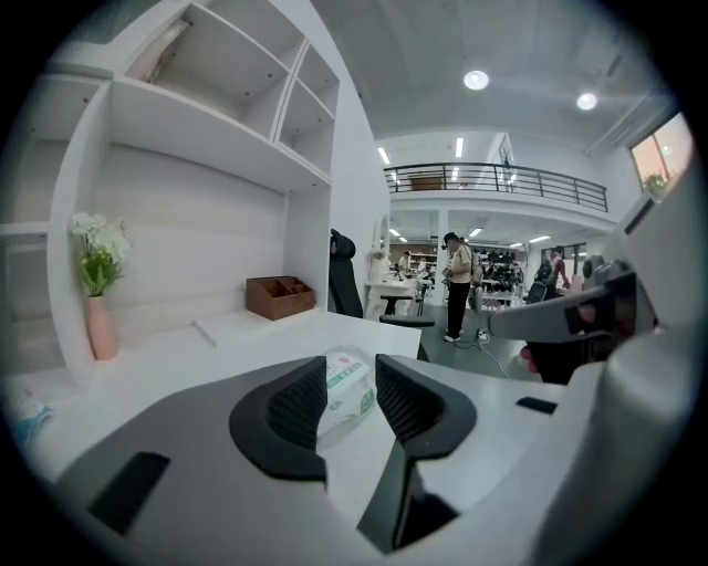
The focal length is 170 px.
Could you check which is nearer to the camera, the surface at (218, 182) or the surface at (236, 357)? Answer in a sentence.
Between the surface at (218, 182) and the surface at (236, 357), the lens is nearest to the surface at (236, 357).

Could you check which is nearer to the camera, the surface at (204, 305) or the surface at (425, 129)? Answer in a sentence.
Between the surface at (204, 305) and the surface at (425, 129), the lens is nearest to the surface at (204, 305).

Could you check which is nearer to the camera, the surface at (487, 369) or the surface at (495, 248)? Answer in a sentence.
Between the surface at (487, 369) and the surface at (495, 248), the lens is nearest to the surface at (487, 369).

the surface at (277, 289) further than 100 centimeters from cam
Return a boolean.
False

